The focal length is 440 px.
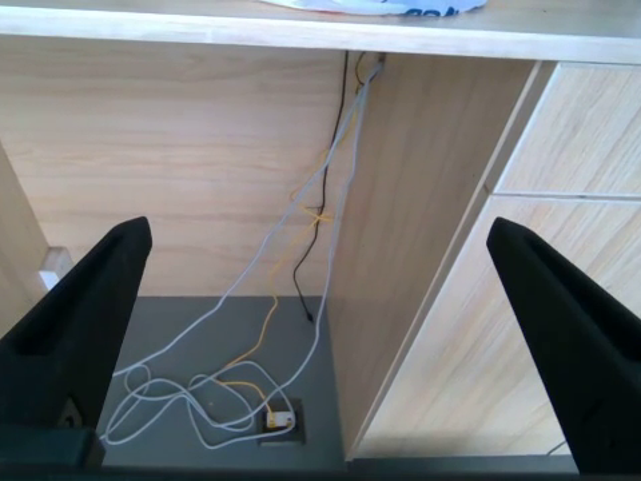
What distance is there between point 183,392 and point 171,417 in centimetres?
6.3

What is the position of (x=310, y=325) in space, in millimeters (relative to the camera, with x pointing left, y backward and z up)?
(28, -1226, -232)

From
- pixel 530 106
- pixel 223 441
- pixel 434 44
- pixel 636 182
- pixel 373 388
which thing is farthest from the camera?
pixel 223 441

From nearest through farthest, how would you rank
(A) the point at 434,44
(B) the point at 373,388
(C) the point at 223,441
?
(A) the point at 434,44
(B) the point at 373,388
(C) the point at 223,441

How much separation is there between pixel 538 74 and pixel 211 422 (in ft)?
3.207

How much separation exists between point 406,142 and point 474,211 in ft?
0.725

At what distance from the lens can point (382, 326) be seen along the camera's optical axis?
29.25 inches

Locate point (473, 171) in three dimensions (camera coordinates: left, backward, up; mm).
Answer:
(-150, -456, 68)

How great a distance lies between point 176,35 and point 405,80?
1.412 feet

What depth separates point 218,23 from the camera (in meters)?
0.287

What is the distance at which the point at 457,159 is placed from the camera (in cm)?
49.0

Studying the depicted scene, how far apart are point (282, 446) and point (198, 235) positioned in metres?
0.540

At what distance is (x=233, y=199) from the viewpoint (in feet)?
3.386

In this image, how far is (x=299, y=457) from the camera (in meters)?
1.019

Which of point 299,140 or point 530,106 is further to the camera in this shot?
point 299,140

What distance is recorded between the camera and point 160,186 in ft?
3.251

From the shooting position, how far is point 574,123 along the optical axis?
37.8 cm

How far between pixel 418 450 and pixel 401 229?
0.528 meters

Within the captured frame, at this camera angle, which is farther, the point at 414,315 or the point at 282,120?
the point at 282,120

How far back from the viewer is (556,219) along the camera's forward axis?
1.501 feet

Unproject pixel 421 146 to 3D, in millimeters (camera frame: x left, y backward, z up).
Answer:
(-129, -592, 121)

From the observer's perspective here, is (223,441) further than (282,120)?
Yes

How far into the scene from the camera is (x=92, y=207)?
1.018 meters
